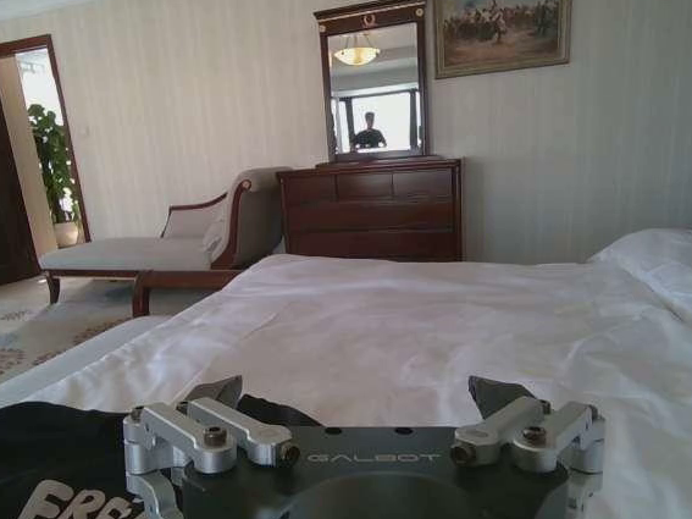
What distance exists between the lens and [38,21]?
3887 mm

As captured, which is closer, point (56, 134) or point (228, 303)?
point (228, 303)

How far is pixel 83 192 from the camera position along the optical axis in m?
4.145

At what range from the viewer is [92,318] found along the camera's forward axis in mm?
3175

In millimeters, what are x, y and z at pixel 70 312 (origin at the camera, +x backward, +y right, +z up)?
(-3335, -1971, -375)

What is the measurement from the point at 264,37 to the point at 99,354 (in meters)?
2.790

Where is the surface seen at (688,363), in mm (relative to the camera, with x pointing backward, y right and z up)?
(-688, 492, -149)

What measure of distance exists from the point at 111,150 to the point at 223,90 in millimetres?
1175

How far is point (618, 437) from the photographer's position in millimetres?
539

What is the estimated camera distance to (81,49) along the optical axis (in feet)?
12.595

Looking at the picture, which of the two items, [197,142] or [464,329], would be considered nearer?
[464,329]

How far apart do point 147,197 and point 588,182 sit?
333.6 centimetres

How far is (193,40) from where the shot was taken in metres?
3.570

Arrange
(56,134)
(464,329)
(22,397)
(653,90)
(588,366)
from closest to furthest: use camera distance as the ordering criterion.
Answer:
(588,366), (464,329), (22,397), (653,90), (56,134)

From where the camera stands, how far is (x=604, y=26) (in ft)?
9.336

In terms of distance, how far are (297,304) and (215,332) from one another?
20.2 cm

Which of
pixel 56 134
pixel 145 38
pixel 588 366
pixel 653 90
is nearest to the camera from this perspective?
pixel 588 366

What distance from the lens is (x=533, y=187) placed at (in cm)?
314.8

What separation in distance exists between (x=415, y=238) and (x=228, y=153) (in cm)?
167.9

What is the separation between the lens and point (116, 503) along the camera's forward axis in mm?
469

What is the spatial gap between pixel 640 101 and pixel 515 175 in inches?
31.10

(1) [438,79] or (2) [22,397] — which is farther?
(1) [438,79]

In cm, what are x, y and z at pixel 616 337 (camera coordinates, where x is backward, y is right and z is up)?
(-78.2, 44.2, -12.8)
